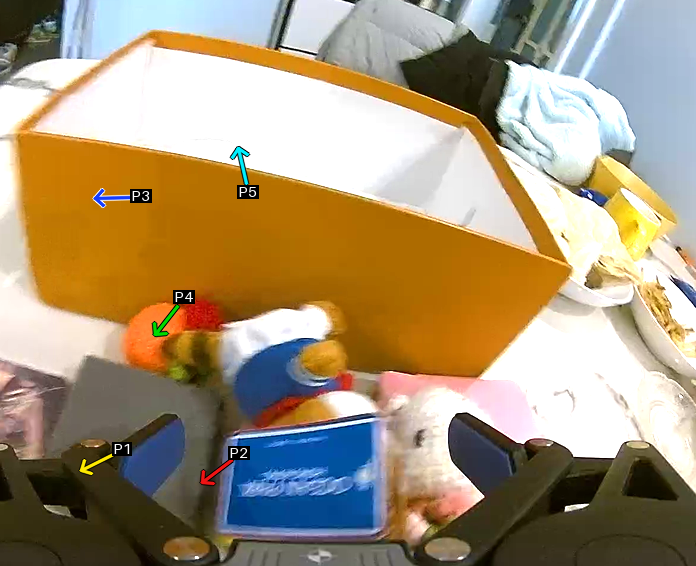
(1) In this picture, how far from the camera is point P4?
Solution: I'd estimate 19.0 cm.
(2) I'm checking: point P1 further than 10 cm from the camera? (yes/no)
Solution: no
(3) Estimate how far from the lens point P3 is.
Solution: The camera is 16.6 cm from point P3.
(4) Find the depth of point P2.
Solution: The depth is 15.2 cm.
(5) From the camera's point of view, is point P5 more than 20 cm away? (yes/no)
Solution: yes
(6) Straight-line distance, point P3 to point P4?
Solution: It comes to 6.9 cm.
